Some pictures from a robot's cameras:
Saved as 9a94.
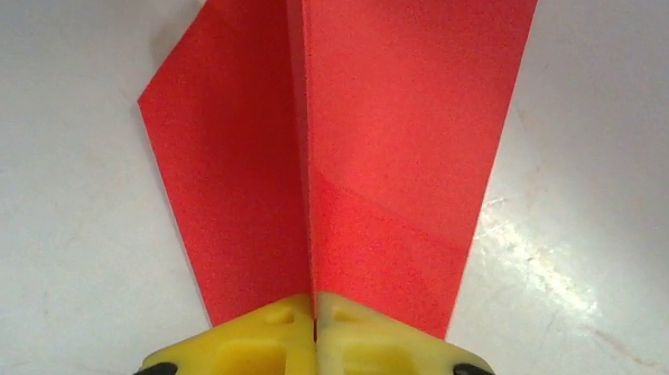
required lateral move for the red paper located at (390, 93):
Right.
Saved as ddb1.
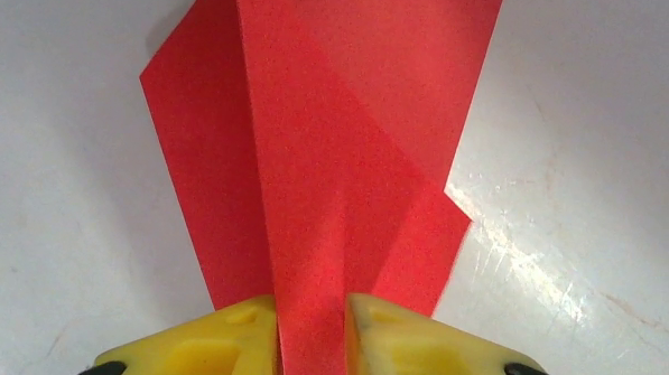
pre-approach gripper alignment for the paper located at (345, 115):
9 mm to the right; 27 mm up.
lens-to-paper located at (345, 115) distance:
127 mm.
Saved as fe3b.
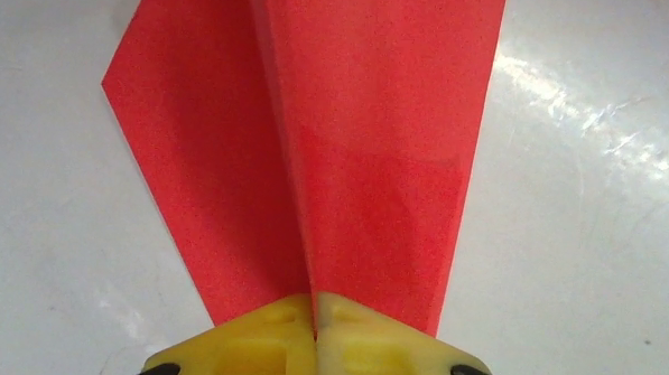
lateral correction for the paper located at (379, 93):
15 mm to the right.
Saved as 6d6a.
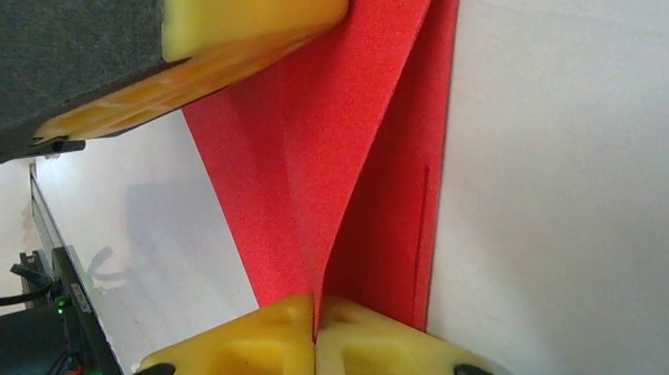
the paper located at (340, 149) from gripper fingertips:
36 mm.
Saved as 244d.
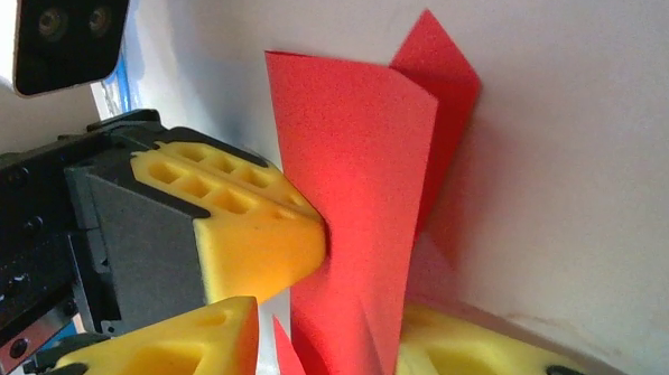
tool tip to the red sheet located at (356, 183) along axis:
26 mm.
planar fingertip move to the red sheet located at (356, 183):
10 mm to the right; 18 mm up.
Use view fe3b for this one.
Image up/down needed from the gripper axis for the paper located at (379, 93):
Up.
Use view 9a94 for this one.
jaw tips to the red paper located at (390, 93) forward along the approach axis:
56 mm.
